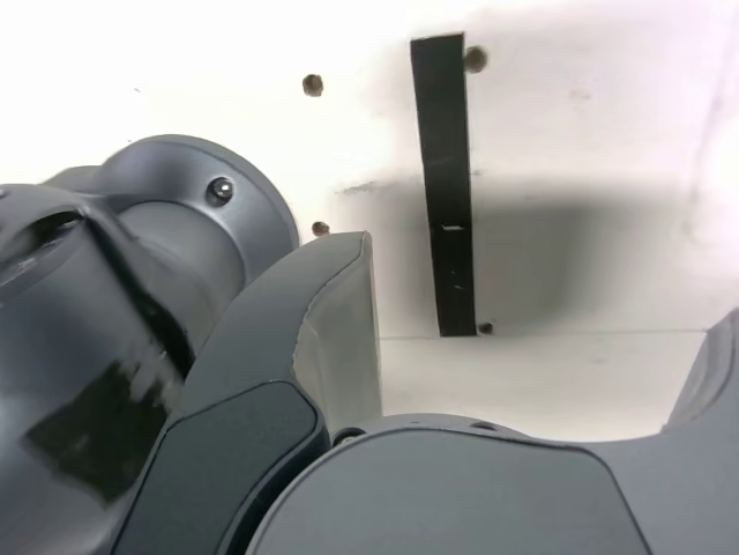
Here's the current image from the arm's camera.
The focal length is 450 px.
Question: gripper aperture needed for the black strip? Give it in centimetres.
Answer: About 2.0 centimeters.

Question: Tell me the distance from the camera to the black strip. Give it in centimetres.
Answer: About 20.0 centimeters.

